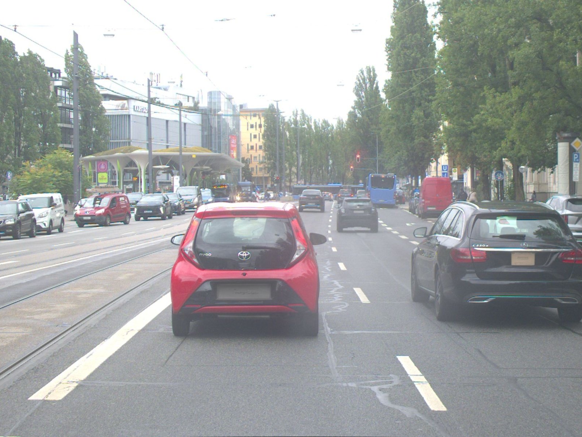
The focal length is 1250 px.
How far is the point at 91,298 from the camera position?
18.7m

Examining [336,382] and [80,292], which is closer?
[336,382]

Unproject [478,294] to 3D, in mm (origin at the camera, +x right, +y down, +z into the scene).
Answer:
(2102, 849, 13955)

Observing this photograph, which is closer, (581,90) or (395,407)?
(395,407)

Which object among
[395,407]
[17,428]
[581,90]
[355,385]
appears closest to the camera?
[17,428]

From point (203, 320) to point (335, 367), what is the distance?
2229 millimetres

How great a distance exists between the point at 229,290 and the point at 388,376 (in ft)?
8.00

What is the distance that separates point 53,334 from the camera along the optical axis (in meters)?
14.0

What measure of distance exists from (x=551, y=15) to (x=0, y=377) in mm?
46037

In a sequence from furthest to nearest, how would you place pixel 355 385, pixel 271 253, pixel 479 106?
1. pixel 479 106
2. pixel 271 253
3. pixel 355 385

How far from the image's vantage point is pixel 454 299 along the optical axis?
47.4ft

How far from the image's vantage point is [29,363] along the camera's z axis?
453 inches

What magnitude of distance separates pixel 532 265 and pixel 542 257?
16 centimetres

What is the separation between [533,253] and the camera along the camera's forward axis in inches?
545

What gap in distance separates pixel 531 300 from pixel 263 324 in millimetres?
3016

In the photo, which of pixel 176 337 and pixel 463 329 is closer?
pixel 176 337

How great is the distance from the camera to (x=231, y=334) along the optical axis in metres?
13.8

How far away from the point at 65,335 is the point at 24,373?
9.93ft

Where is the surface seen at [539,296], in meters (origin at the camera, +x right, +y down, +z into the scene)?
(2.75, 0.85, 13.80)

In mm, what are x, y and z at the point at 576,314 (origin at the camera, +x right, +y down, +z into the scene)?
(3273, 1094, 14318)

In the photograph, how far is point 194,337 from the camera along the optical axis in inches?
515

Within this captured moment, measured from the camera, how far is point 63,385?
10080mm

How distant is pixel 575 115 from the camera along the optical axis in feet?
172
